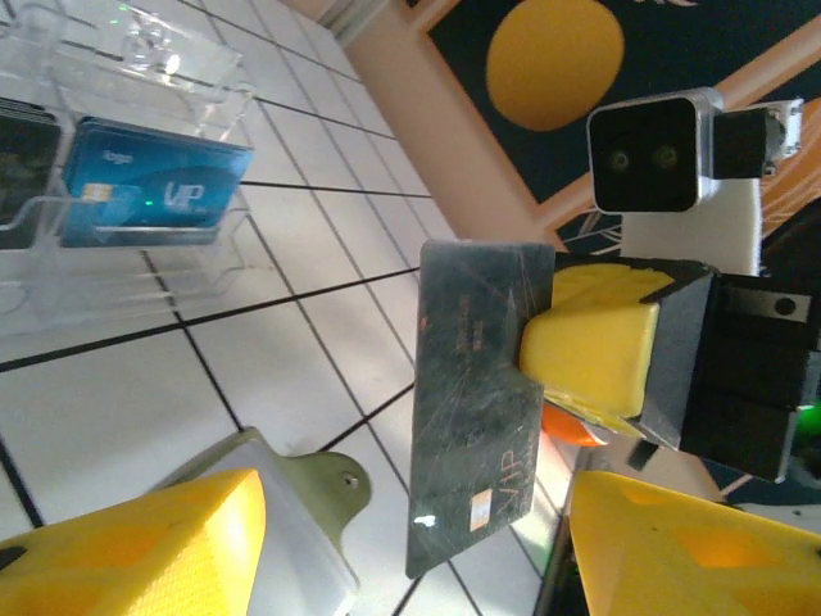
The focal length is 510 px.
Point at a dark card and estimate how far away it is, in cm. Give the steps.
Position in the image: (473, 411)
Opposite edges: (470, 545), (488, 244)
Size in pixels = √((488 − 470)² + (545 − 244)²) = 302 px
True size ≈ 8.4 cm
Depth = focal length × true size / size in pixels = 510 × 8.4 / 302 = 14.2 cm
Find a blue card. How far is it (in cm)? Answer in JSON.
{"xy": [155, 198], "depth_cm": 23.8}
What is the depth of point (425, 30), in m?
0.75
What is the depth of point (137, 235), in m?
0.24
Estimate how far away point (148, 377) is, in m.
0.24
